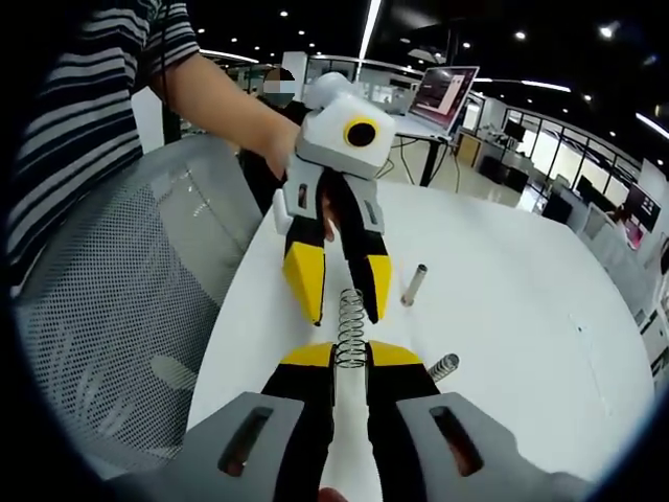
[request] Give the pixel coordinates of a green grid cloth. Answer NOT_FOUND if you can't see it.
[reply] NOT_FOUND
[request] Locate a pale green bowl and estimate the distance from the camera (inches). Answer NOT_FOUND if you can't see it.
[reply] NOT_FOUND
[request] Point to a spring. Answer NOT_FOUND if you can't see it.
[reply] (352, 322)
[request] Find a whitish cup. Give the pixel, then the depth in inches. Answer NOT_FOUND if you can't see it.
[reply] NOT_FOUND
